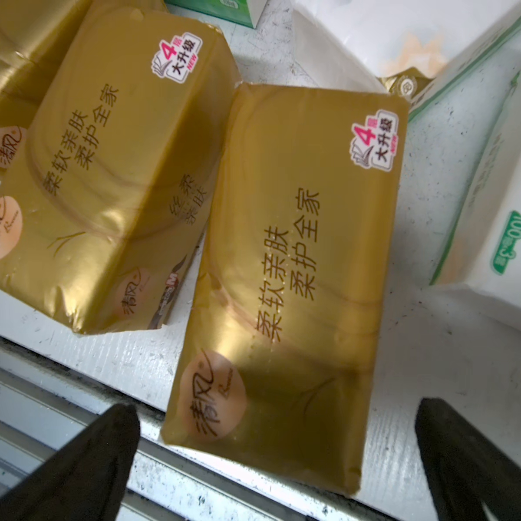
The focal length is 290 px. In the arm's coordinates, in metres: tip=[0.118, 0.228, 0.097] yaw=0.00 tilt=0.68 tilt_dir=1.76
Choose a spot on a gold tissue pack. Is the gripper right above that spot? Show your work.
Gold tissue pack: at (271, 391)
Going straight down, the gripper lands at: (277, 408)
Gap right in the picture ≈ -0.002 m
Gap up in the picture ≈ 0.005 m
Picture right, in the arm's axes = (cos(yaw), sin(yaw)) = (cos(0.00), sin(0.00)) = (1.000, 0.000)
Picture up, in the arm's axes = (-sin(yaw), cos(yaw)) = (0.000, 1.000)
Move = gap right × picture right + gap up × picture up = -0.002 × (1.000, 0.000) + 0.005 × (0.000, 1.000) = (-0.002, 0.005) m
Target = tip + move = (0.118, 0.228) + (-0.002, 0.005) = (0.116, 0.233) m
Length of the move = √((-0.002)² + 0.005²) = 0.005 m
Lined up (within 0.02 m)? 0.005 < 0.02, so yes
